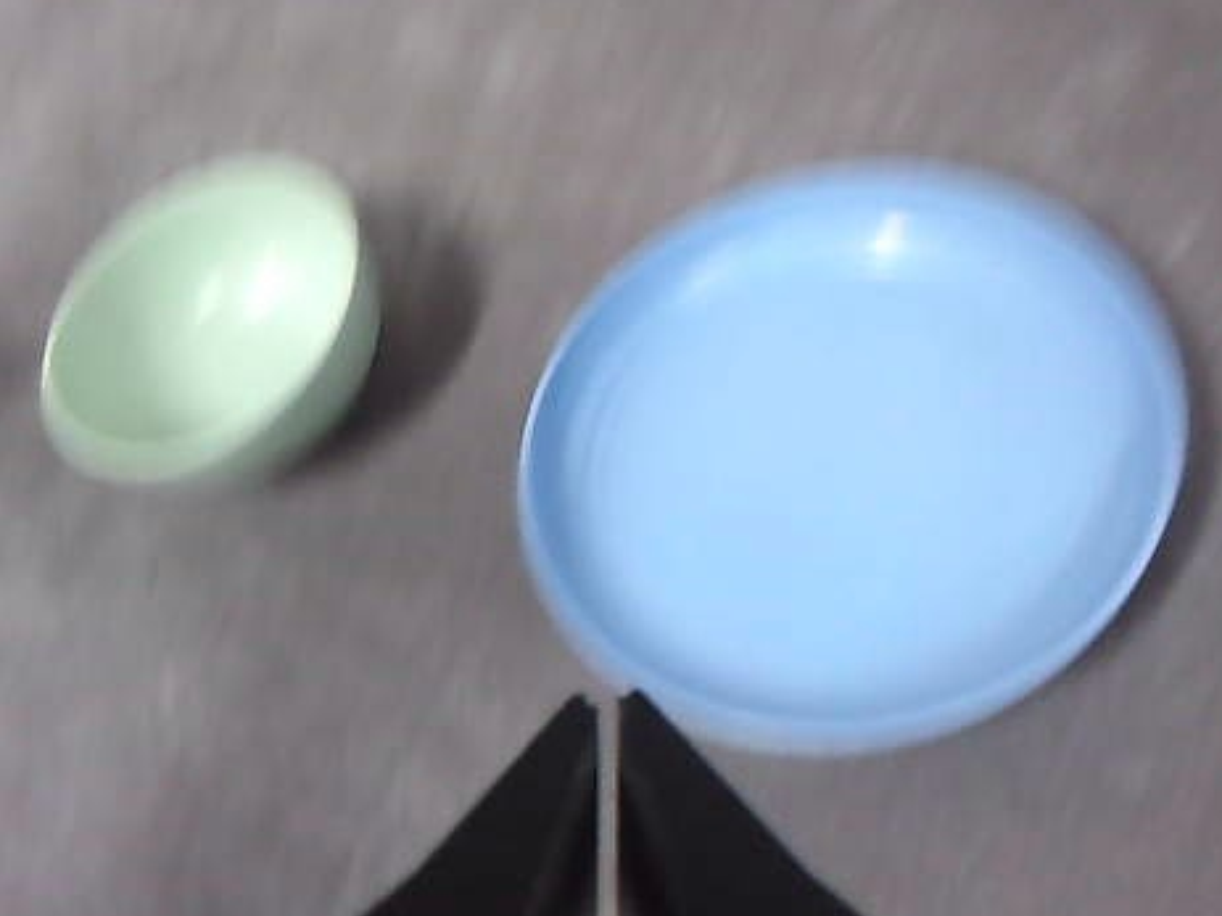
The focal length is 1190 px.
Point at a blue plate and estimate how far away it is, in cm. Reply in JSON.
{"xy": [856, 452], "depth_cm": 38.5}
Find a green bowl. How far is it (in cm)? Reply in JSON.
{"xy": [212, 320], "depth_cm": 50.6}
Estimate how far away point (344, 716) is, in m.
0.405
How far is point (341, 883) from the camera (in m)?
0.378
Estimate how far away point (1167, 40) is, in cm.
41.6
